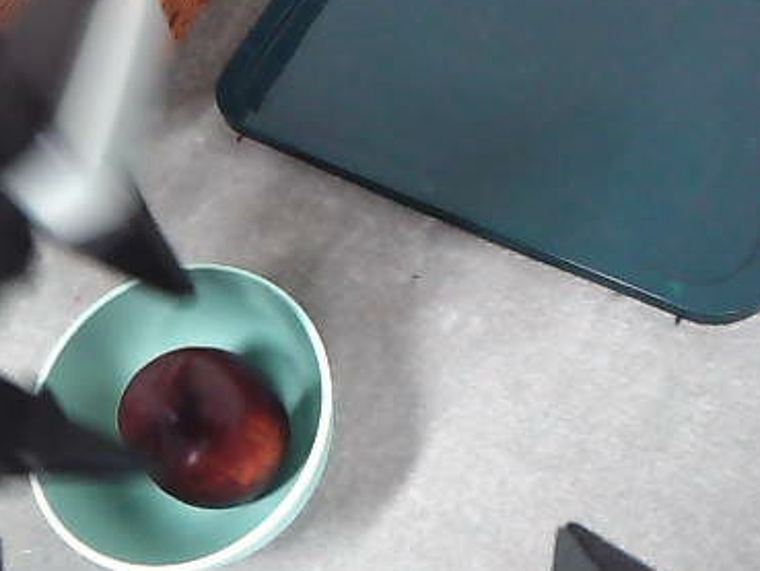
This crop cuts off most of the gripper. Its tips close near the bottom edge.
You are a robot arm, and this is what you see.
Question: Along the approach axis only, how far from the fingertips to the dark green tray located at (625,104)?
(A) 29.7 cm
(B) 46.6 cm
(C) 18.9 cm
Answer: A

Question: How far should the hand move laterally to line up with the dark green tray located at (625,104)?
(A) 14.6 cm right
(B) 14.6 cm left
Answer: A

